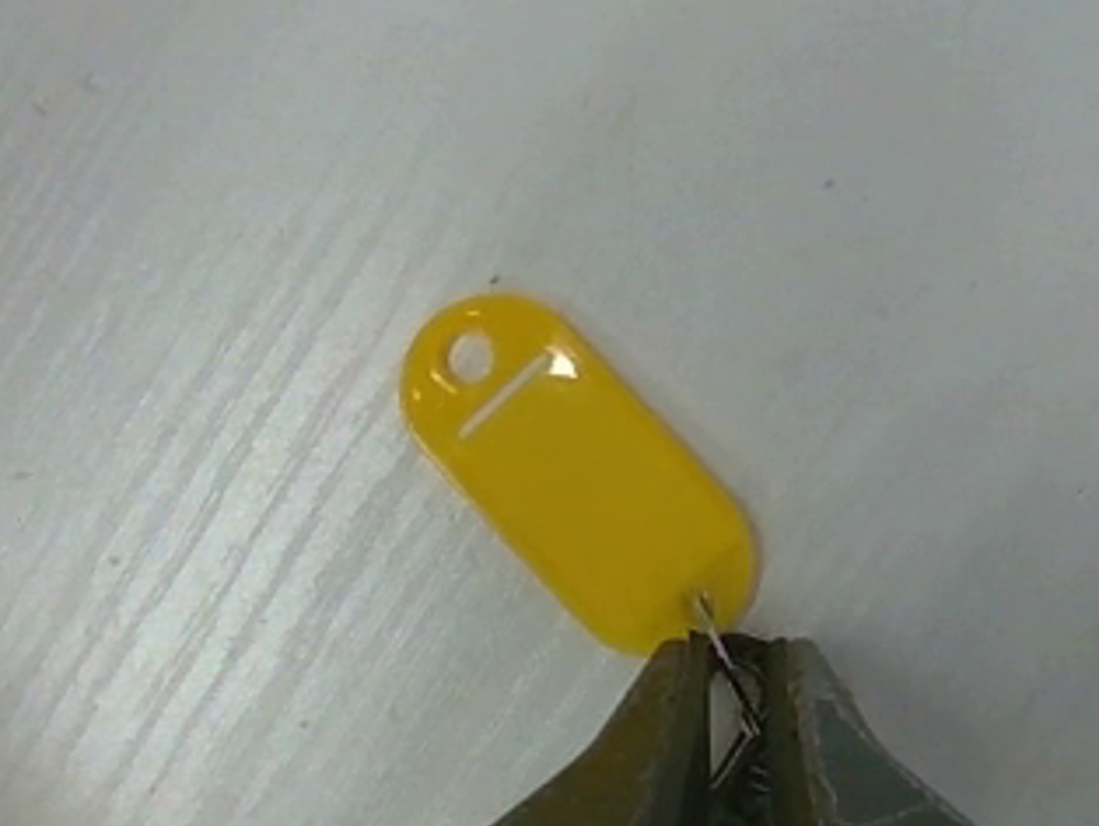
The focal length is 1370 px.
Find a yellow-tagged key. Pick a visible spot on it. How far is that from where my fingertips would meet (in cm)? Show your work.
Where the fingertips would meet: pixel (738, 663), depth ~ 14.9 cm
Yellow-tagged key: pixel (582, 481), depth ~ 15.6 cm
Forward = object depth - fingertip depth = 15.6 - 14.9 = 0.7 cm
Right of the fingertips ~ -1.8 cm
Down from the fingertips ~ -2.0 cm
Straight-line distance = sqrt(forward**2 + right**2 + down**2) = sqrt(0.7**2 + (-1.8)**2 + (-2.0)**2) = 2.8 cm
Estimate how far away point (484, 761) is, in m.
0.157
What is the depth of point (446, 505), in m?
0.157
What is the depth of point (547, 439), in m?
0.156
